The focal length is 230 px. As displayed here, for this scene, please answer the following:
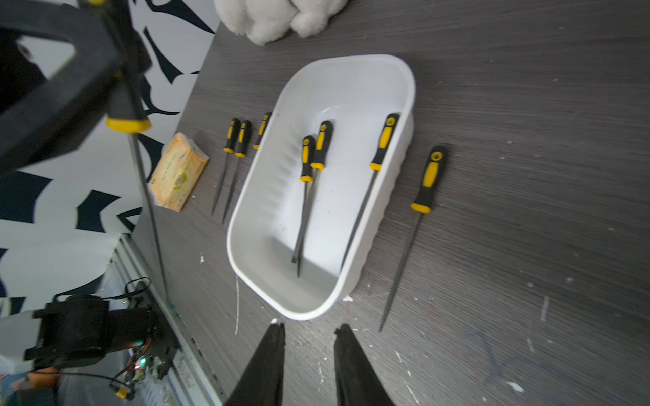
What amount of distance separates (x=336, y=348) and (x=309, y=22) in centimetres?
40.6

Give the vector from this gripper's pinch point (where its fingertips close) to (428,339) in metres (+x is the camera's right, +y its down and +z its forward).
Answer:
(0.100, 0.058, 0.101)

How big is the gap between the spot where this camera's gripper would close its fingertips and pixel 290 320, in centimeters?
20.1

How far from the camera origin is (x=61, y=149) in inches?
4.31

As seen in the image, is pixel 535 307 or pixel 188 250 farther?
pixel 188 250

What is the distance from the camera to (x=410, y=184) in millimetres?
235

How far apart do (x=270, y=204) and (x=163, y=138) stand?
518 mm

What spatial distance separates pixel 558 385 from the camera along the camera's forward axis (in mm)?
151

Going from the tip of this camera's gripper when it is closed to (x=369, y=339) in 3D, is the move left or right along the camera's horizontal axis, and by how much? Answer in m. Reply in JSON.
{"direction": "right", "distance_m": 0.055}

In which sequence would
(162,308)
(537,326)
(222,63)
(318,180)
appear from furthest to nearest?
(222,63) → (162,308) → (318,180) → (537,326)

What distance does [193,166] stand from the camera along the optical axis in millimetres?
454

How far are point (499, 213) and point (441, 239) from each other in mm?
48

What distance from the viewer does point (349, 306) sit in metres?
0.241

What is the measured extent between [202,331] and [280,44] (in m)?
0.489

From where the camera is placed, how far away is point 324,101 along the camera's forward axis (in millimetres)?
296

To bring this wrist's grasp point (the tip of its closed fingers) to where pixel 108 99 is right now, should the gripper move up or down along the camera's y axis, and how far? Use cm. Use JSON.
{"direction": "up", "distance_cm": 9.5}

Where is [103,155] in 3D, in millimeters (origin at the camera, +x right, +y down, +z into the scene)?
(-509, -112, 554)

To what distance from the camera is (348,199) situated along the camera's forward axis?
0.267 metres

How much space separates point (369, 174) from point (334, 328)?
0.162 m

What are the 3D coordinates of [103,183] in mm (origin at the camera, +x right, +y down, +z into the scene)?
(-524, -51, 570)

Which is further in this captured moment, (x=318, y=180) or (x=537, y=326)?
(x=318, y=180)

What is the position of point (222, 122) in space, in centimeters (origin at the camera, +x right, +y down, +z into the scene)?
(-19.0, -16.2, 48.1)

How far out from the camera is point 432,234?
8.42 inches

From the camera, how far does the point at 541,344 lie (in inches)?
6.29

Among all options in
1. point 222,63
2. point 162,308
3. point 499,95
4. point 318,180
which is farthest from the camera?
point 222,63

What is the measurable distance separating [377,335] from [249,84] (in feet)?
1.507

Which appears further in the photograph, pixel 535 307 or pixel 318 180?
pixel 318 180
